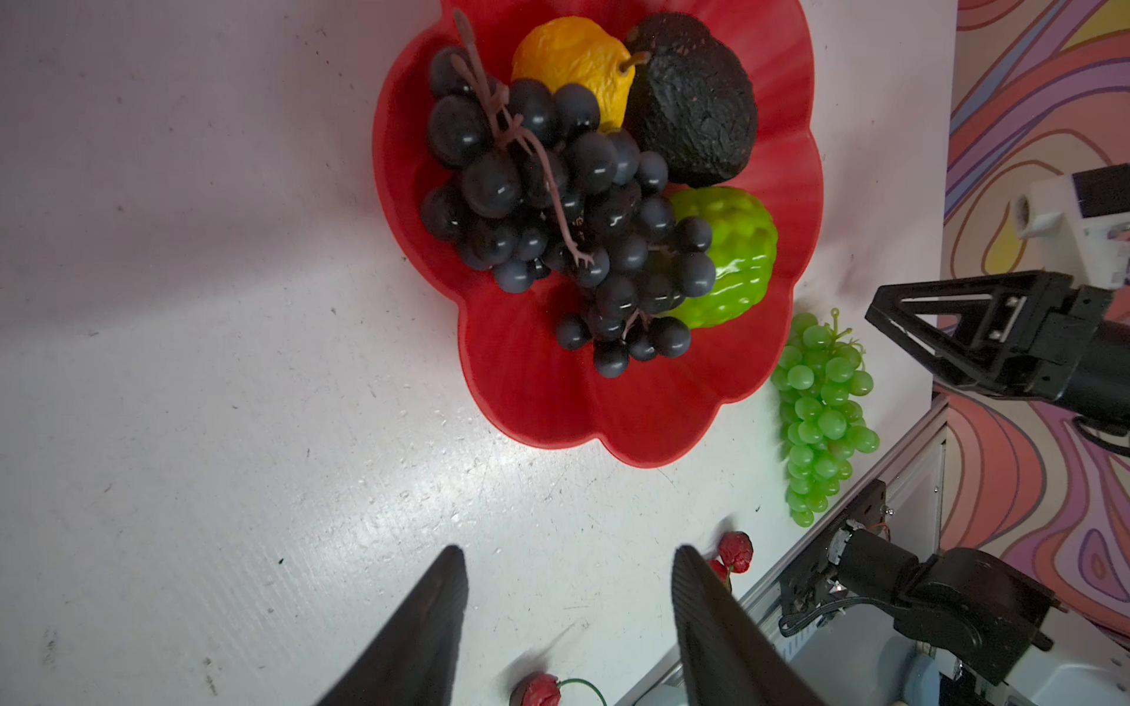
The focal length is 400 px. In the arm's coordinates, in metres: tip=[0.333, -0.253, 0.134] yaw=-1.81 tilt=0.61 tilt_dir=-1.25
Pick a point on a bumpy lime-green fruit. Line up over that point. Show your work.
Bumpy lime-green fruit: at (743, 251)
Spot straight below the gripper: (438, 421)
Gap right in the picture ~ 0.127 m
Gap up in the picture ~ 0.077 m
Picture right, in the arm's axes = (cos(yaw), sin(yaw)) = (cos(-1.81), sin(-1.81)) = (-0.237, -0.972)
Picture up, in the arm's axes = (-sin(yaw), cos(yaw)) = (0.972, -0.237)
Move = gap right * picture right + gap up * picture up = 0.127 * (-0.237, -0.972) + 0.077 * (0.972, -0.237) = (0.045, -0.142) m
New position = tip + move = (0.333, -0.253) + (0.045, -0.142) = (0.378, -0.395) m
Distance to move = sqrt(0.045**2 + (-0.142)**2) = 0.149 m
Lined up already (within 0.02 m)? 0.149 >= 0.02, so no
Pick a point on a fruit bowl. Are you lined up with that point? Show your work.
Fruit bowl: at (539, 390)
Spot straight below the gripper: (438, 421)
Gap right in the picture ~ 0.039 m
Gap up in the picture ~ 0.017 m
Picture right, in the arm's axes = (cos(yaw), sin(yaw)) = (cos(-1.81), sin(-1.81)) = (-0.237, -0.972)
Picture up, in the arm's axes = (-sin(yaw), cos(yaw)) = (0.972, -0.237)
Move = gap right * picture right + gap up * picture up = 0.039 * (-0.237, -0.972) + 0.017 * (0.972, -0.237) = (0.007, -0.042) m
New position = tip + move = (0.333, -0.253) + (0.007, -0.042) = (0.340, -0.295) m
Distance to move = sqrt(0.007**2 + (-0.042)**2) = 0.043 m
Lined up (within 0.02 m)? 0.043 >= 0.02, so no
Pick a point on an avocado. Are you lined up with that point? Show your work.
Avocado: at (692, 109)
Spot straight below the gripper: (438, 421)
Gap right in the picture ~ 0.107 m
Gap up in the picture ~ 0.138 m
Picture right, in the arm's axes = (cos(yaw), sin(yaw)) = (cos(-1.81), sin(-1.81)) = (-0.237, -0.972)
Picture up, in the arm's axes = (-sin(yaw), cos(yaw)) = (0.972, -0.237)
Move = gap right * picture right + gap up * picture up = 0.107 * (-0.237, -0.972) + 0.138 * (0.972, -0.237) = (0.109, -0.137) m
New position = tip + move = (0.333, -0.253) + (0.109, -0.137) = (0.442, -0.390) m
Distance to move = sqrt(0.109**2 + (-0.137)**2) = 0.175 m
Lined up (within 0.02 m)? 0.175 >= 0.02, so no
